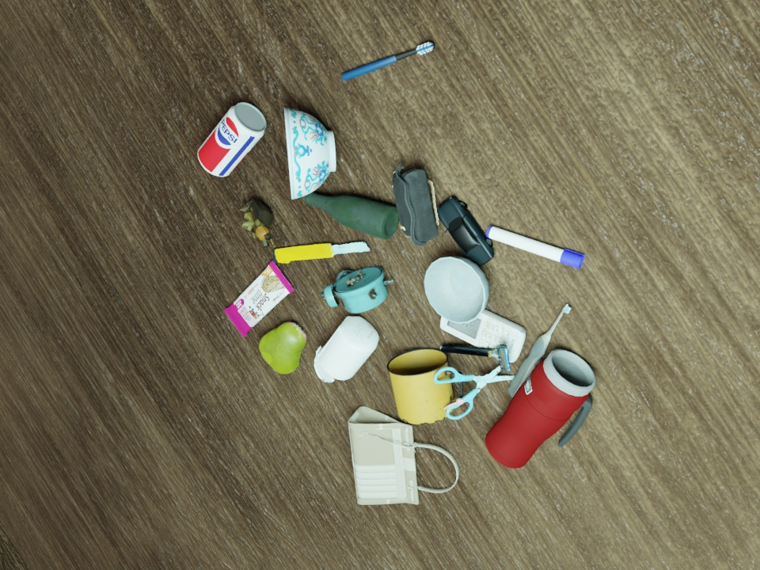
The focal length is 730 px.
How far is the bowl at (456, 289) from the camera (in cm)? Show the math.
Opposite edges: (457, 256), (457, 323)
Real size parallel to the image plane ≈ 10.1 cm
Apparent size = 323 - 256 = 67 px
Distance = focal length · real size / apparent size = 730 · 10.1 / 67 = 110.0 cm
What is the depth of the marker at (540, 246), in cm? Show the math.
Opposite edges: (486, 230), (583, 262)
Real size parallel to the image plane ≈ 14.7 cm
Apparent size = √((583 - 486)² + (262 - 230)²) = 102 px
Distance = focal length · real size / apparent size = 730 · 14.7 / 102 = 105.2 cm
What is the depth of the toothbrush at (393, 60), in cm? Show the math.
Opposite edges: (341, 79), (435, 44)
Real size parallel to the image plane ≈ 14.8 cm
Apparent size = √((435 - 341)² + (79 - 44)²) = 100 px
Distance = focal length · real size / apparent size = 730 · 14.8 / 100 = 108.0 cm
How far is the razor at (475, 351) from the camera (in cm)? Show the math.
Opposite edges: (441, 345), (511, 369)
Real size parallel to the image plane ≈ 11.5 cm
Apparent size = √((511 - 441)² + (369 - 345)²) = 74 px
Distance = focal length · real size / apparent size = 730 · 11.5 / 74 = 113.4 cm
